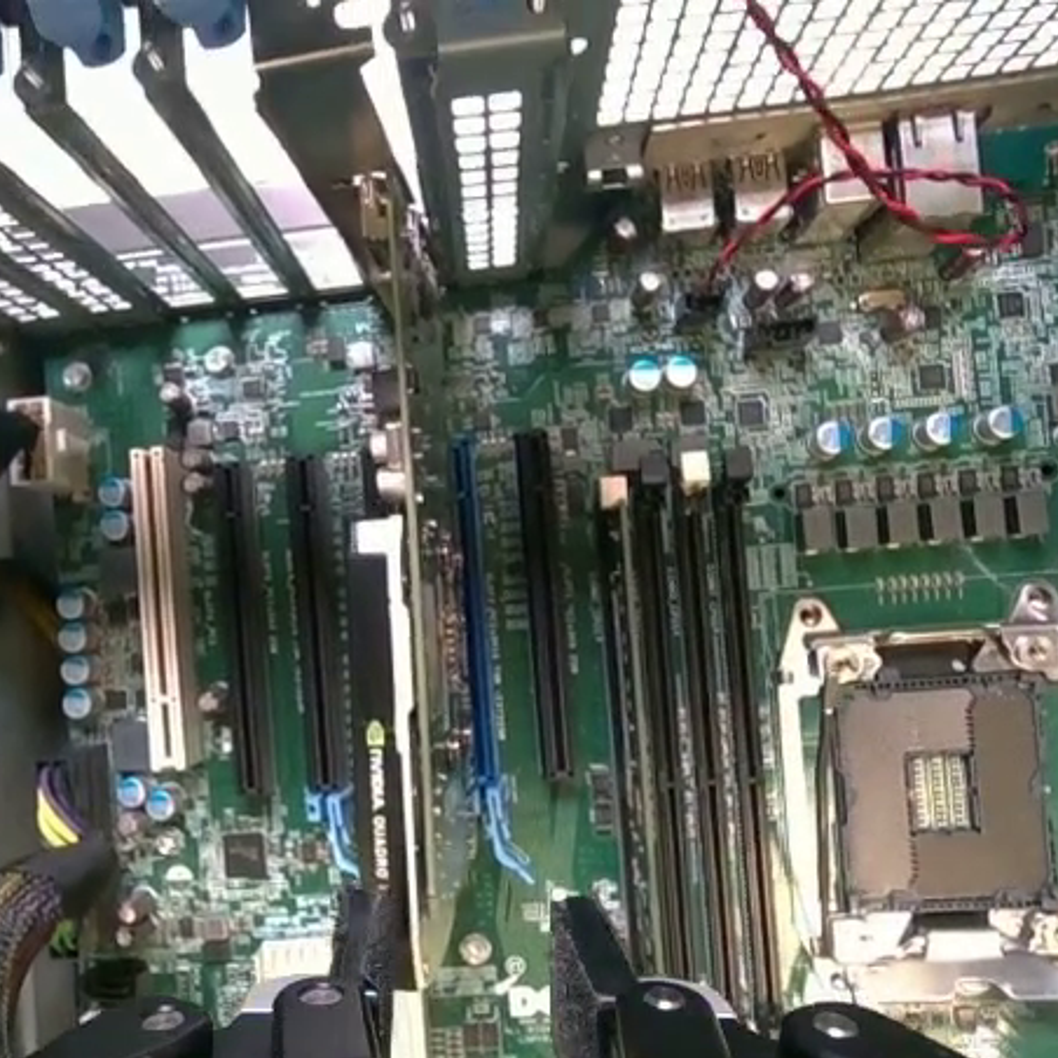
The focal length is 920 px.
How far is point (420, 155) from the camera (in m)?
0.17
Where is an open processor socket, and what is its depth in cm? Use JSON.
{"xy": [939, 799], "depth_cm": 23.2}
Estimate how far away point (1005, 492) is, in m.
0.23
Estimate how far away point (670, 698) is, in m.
0.24
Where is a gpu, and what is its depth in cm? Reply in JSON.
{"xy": [396, 705], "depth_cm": 17.1}
